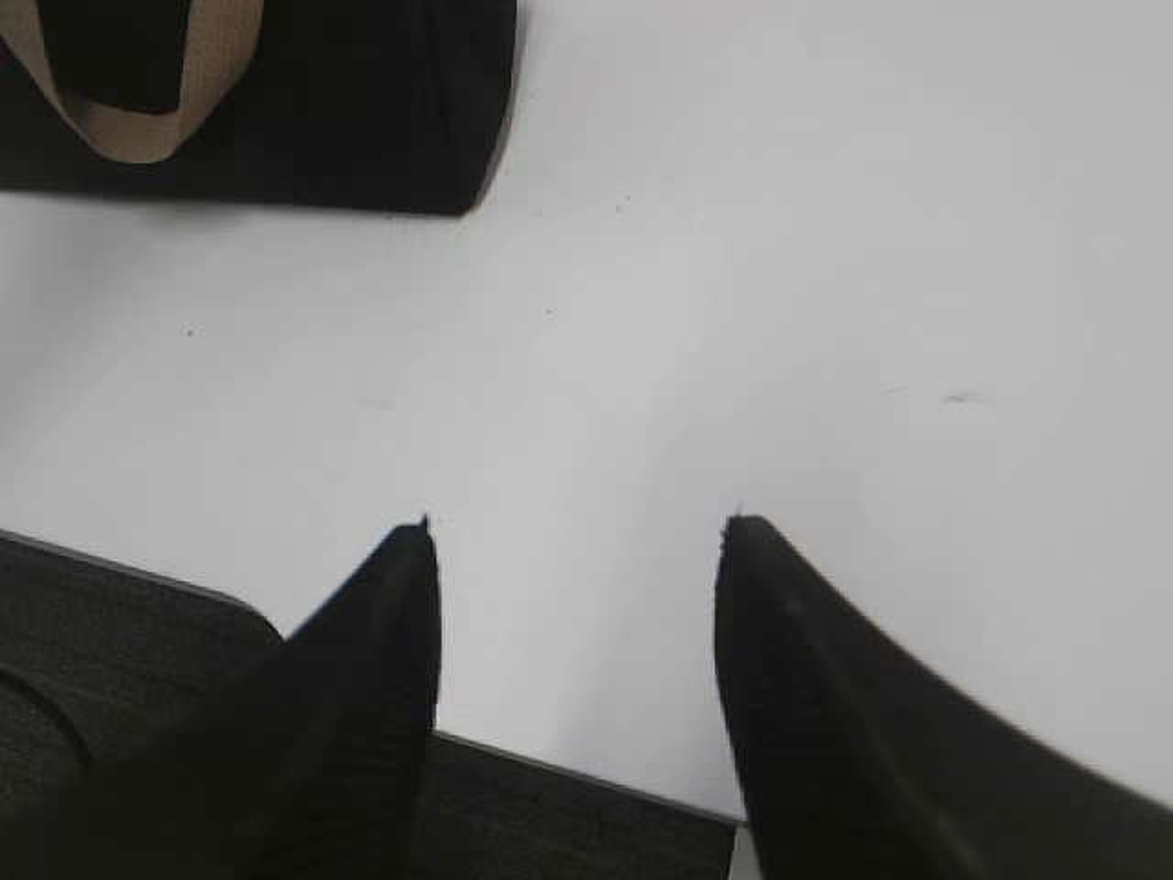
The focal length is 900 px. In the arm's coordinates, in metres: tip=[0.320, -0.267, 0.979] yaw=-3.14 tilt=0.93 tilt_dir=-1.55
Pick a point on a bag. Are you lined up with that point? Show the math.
Bag: at (349, 101)
Going straight down, the gripper lands at: (582, 783)
Gap right in the image ≈ -0.092 m
Gap up in the image ≈ 0.249 m
Image right, in the arm's axes = (cos(yaw), sin(yaw)) = (cos(-3.14), sin(-3.14)) = (-1.000, -0.002)
Image up, in the arm's axes = (-sin(yaw), cos(yaw)) = (0.002, -1.000)
Move = gap right × image right + gap up × image up = -0.092 × (-1.000, -0.002) + 0.249 × (0.002, -1.000) = (0.092, -0.249) m
Goal = tip + move = (0.320, -0.267) + (0.092, -0.249) = (0.412, -0.516) m
Distance to move = √(0.092² + (-0.249)²) = 0.265 m
Lined up (within 0.02 m)? 0.265 ≥ 0.02, so no
